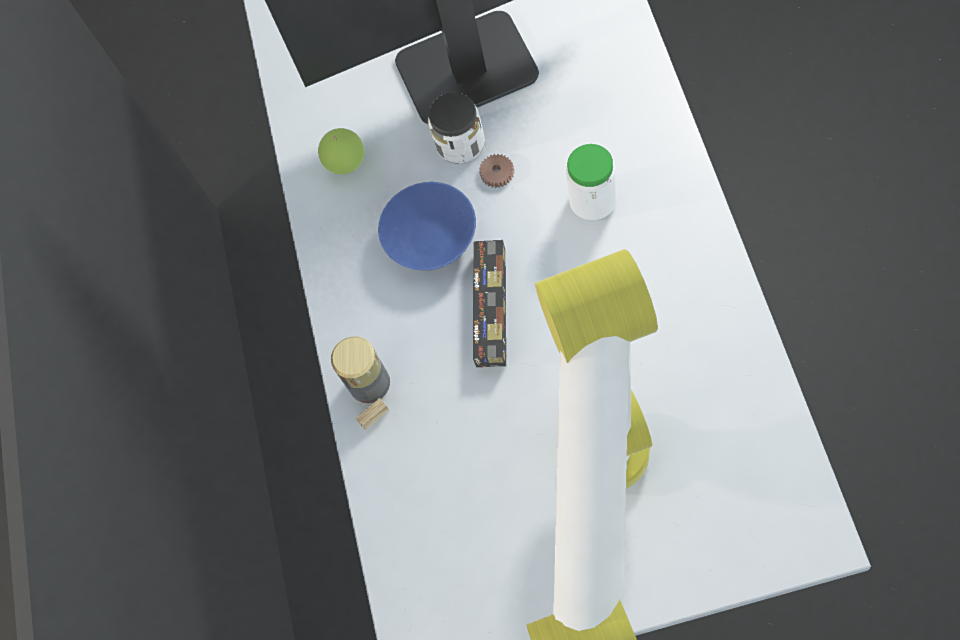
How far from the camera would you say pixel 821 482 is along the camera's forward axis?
165.4cm

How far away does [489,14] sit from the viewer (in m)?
2.040

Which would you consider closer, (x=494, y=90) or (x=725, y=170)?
(x=494, y=90)

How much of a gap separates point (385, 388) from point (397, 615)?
1.120 ft

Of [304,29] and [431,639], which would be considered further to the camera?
[304,29]

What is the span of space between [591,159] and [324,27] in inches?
18.08

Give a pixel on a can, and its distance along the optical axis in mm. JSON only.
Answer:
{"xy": [360, 369], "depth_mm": 1683}

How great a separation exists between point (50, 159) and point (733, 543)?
123.4cm

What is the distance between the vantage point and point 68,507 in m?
1.570

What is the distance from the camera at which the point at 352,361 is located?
1690 millimetres

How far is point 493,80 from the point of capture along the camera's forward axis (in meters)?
1.984

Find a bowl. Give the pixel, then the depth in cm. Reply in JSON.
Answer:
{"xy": [427, 226], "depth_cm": 189.6}

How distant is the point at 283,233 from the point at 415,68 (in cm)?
105.3

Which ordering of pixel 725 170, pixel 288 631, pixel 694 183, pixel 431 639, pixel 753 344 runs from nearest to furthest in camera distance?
pixel 431 639
pixel 753 344
pixel 694 183
pixel 288 631
pixel 725 170

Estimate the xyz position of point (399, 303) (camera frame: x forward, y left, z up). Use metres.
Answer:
(1.853, 0.129, 0.026)

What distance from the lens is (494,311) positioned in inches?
70.16

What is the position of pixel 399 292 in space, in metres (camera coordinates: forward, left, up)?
(1.860, 0.130, 0.044)

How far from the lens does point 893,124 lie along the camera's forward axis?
2.862 metres

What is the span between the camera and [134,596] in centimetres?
171.2
